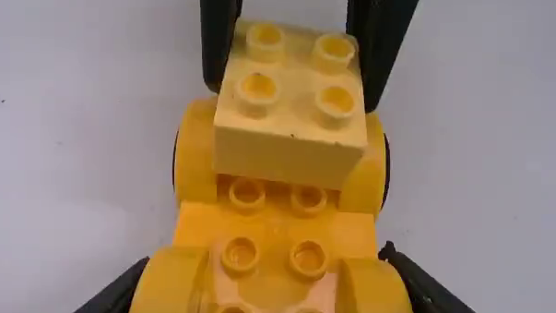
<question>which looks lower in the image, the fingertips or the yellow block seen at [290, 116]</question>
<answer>the fingertips</answer>
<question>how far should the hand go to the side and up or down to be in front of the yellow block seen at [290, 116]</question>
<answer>right 0.004 metres / up 0.044 metres</answer>
